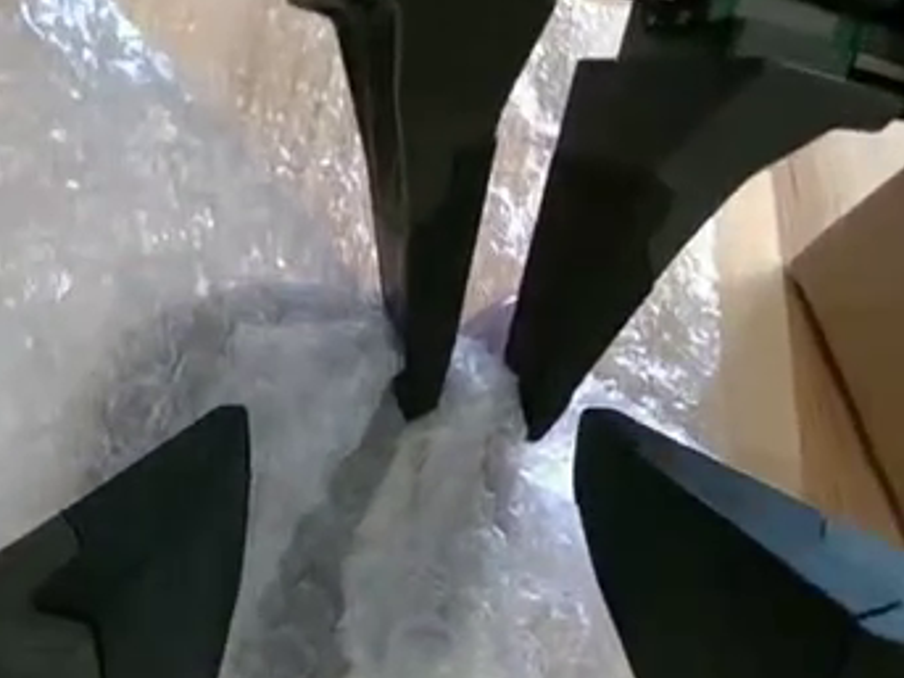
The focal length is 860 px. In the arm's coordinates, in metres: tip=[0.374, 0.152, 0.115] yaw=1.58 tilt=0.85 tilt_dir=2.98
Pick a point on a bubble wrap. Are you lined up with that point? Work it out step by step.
Bubble wrap: at (446, 423)
Spot straight below the gripper: (309, 602)
Error right in the picture ≈ 0.011 m
Error up in the picture ≈ 0.018 m
Picture right, in the arm's axes = (cos(yaw), sin(yaw)) = (cos(1.58), sin(1.58)) = (-0.009, 1.000)
Picture up, in the arm's axes = (-sin(yaw), cos(yaw)) = (-1.000, -0.009)
Move = error right × picture right + error up × picture up = 0.011 × (-0.009, 1.000) + 0.018 × (-1.000, -0.009) = (-0.018, 0.011) m
Target = tip + move = (0.374, 0.152) + (-0.018, 0.011) = (0.356, 0.163) m
Distance to move = √((-0.018)² + 0.011²) = 0.021 m
Lined up (within 0.02 m)? 0.021 ≥ 0.02, so no
